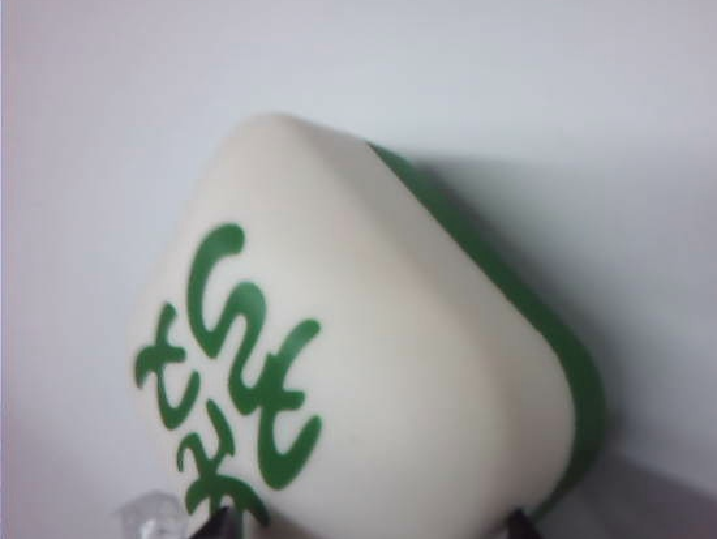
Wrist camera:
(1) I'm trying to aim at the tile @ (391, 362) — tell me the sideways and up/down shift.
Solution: 3 millimetres right / 19 millimetres up
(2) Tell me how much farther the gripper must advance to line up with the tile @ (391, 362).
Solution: Approximately 14 millimetres
